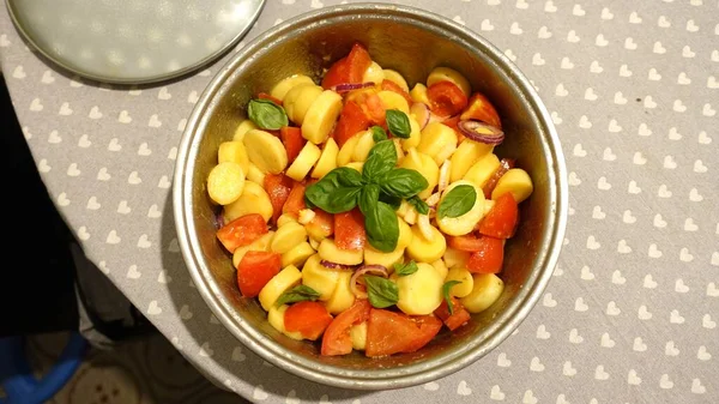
the yellow potato piece at (464, 218) width, estimated:
0.025 metres
the basil leaf at (382, 228) measured width:
0.019 metres
estimated width of the red tomato piece at (398, 332):
0.023 metres
physical length of the red tomato piece at (398, 332):
0.044 metres
